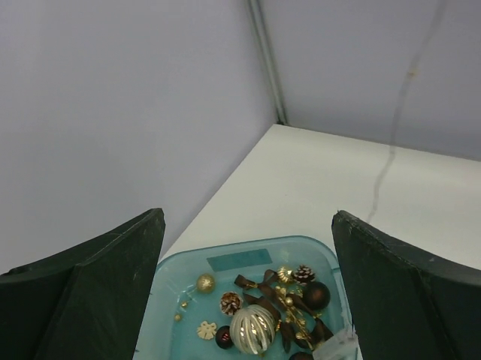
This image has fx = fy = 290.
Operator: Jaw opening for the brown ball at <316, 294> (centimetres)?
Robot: Best guess: 4.6 centimetres.
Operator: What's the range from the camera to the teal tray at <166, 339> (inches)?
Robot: Roughly 21.5 inches from the viewpoint.
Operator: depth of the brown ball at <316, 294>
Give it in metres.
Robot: Estimated at 0.498 metres.
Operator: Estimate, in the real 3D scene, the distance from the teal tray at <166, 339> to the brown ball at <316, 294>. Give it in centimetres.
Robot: Around 29.2 centimetres.
